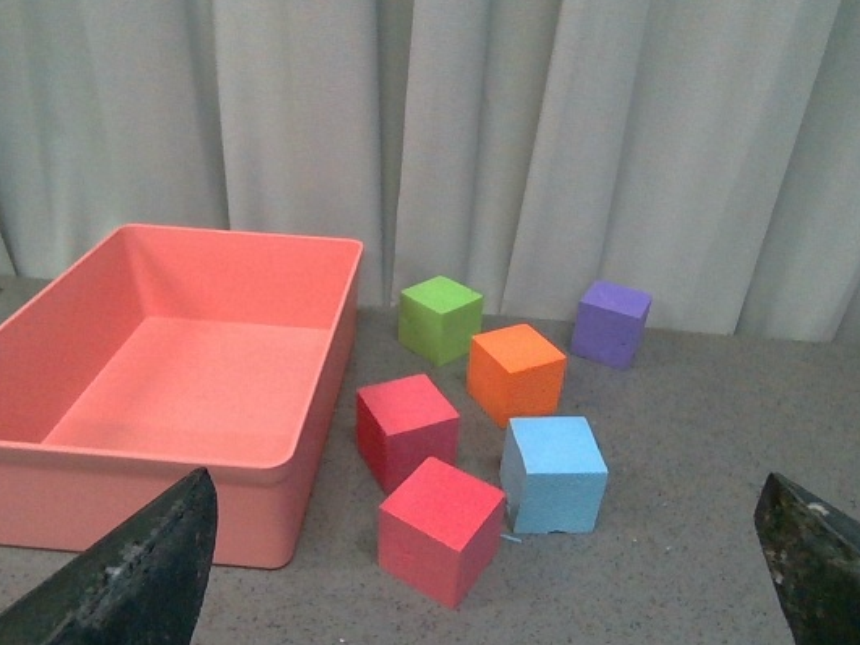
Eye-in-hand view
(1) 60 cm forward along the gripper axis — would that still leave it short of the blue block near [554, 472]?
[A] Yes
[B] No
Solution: B
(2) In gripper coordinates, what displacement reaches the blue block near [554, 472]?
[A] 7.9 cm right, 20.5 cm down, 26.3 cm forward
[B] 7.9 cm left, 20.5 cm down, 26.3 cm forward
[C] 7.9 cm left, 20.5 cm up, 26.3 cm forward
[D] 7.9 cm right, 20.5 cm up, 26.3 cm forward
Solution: A
